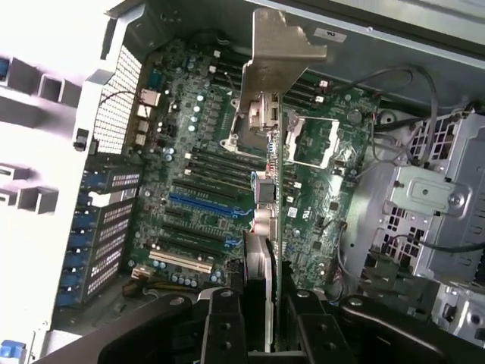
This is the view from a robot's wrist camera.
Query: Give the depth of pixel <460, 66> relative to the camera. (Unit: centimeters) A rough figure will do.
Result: 27 centimeters
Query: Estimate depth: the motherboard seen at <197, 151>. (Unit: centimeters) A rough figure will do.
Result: 40 centimeters
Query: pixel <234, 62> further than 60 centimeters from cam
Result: No
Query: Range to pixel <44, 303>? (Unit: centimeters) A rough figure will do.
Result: 26 centimeters
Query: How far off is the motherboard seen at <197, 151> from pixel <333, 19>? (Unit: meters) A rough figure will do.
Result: 0.22 meters
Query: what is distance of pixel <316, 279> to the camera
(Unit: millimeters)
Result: 414 millimeters
